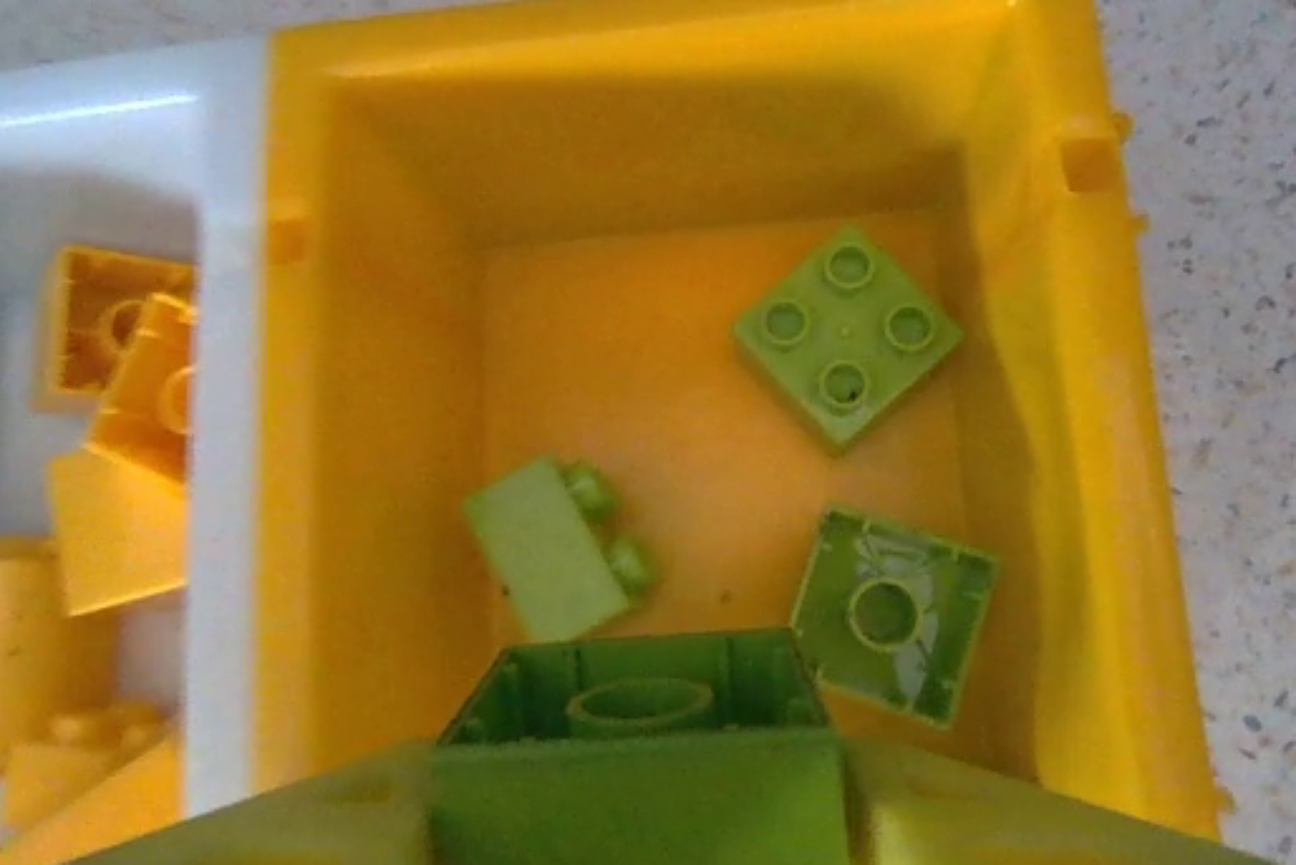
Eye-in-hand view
- If a scanner read the photo column by column starting from the left, which would it reach first: the green brick at <639, 810> or the lime green lego at <845, 336>?
1) the lime green lego
2) the green brick
- 2
- Scanning the photo bottom row first and moving up, which gets encountered later, the green brick at <639, 810> or the lime green lego at <845, 336>?
1) the green brick
2) the lime green lego
- 2
- Viewed from the camera, which direction does the green brick at <639, 810> move if it trades places with the lime green lego at <845, 336>: right or left?
1) left
2) right
- 2
